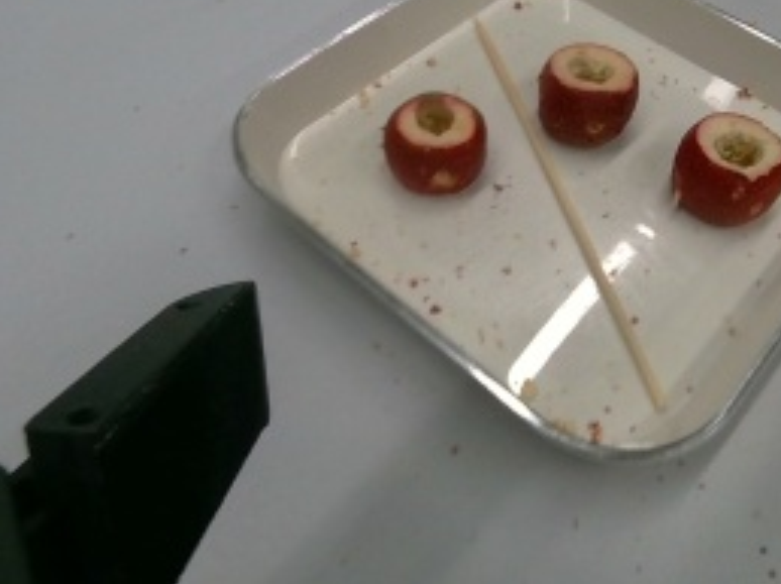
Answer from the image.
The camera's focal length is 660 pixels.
how far is the skewer near (567, 213) from the tray near (258, 116) in real life
=> about 9.2 centimeters
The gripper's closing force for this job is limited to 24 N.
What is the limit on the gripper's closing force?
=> 24 N
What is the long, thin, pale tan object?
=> A wooden stick, like a skewer
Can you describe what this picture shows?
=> A white metal-rimmed tray on a pale surface holds three hollowed-out red fruits or vegetables, a thin wooden stick and scattered crumbs, with a black gripper finger at the lower left.
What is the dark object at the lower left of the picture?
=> It is a black gripper finger, probably part of the robot's own gripper.
To pick up the fruits near (434, 140), how wide is it across?
=> about 2.7 centimeters
